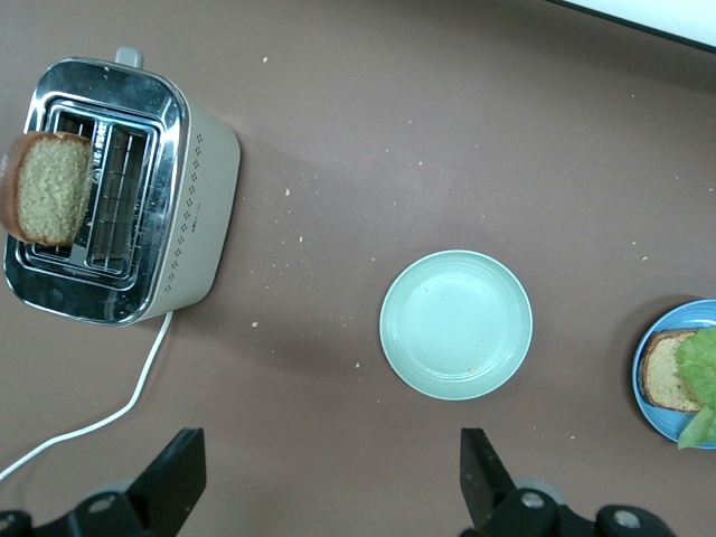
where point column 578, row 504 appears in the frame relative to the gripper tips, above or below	below
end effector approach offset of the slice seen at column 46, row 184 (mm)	234
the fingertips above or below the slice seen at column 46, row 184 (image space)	below
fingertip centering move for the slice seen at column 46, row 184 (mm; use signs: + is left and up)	274, 123
